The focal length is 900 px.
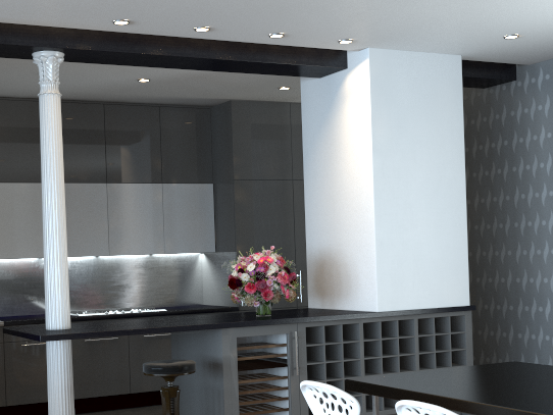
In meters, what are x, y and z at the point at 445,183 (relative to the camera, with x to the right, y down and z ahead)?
(1.36, -0.19, 7.55)

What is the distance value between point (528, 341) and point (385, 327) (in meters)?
1.61

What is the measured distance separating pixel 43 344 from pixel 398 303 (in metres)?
3.18

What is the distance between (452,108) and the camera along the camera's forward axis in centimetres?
764

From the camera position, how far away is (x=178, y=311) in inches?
342

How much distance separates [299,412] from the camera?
675 centimetres

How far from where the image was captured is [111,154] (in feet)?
29.2

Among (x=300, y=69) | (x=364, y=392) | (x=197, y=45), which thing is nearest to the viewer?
(x=364, y=392)

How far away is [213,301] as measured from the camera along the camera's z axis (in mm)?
9519

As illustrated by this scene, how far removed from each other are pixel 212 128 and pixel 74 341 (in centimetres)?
273

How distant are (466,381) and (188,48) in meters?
3.37

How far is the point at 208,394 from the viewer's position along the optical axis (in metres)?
6.65

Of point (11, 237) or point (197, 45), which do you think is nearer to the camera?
point (197, 45)

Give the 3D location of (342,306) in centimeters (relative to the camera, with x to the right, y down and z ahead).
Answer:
(54, 82, 753)

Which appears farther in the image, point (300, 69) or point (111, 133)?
point (111, 133)

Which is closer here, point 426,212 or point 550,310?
point 426,212

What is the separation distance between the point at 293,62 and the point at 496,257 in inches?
112

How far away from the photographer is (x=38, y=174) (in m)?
8.51

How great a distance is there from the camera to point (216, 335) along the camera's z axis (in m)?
6.53

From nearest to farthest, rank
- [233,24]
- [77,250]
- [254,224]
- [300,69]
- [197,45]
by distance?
[233,24], [197,45], [300,69], [77,250], [254,224]

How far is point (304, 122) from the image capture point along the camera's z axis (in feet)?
26.3

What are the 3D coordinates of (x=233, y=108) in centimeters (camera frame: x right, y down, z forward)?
(-44, -99, 917)

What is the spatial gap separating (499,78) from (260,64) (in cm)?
238
